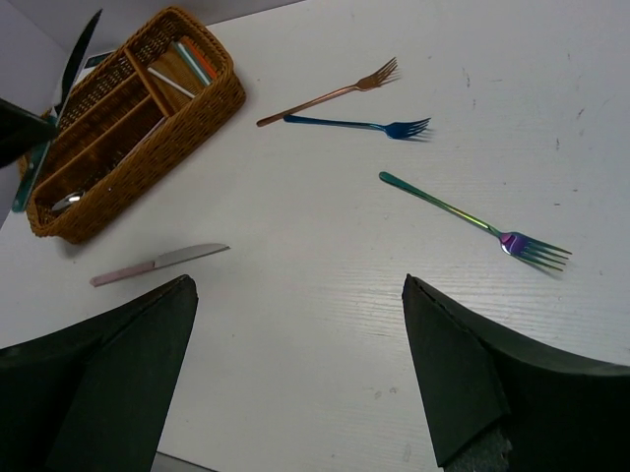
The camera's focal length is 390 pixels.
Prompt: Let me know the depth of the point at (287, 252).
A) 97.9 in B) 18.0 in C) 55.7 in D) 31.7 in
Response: B

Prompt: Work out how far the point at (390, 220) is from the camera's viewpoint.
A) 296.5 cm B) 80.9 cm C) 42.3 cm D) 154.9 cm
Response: C

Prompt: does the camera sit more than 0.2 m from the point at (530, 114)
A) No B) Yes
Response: B

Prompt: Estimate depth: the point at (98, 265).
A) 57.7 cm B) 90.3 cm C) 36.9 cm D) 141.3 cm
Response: A

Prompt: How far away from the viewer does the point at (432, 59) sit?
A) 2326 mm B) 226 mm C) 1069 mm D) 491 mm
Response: D

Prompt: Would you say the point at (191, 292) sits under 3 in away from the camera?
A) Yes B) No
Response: B

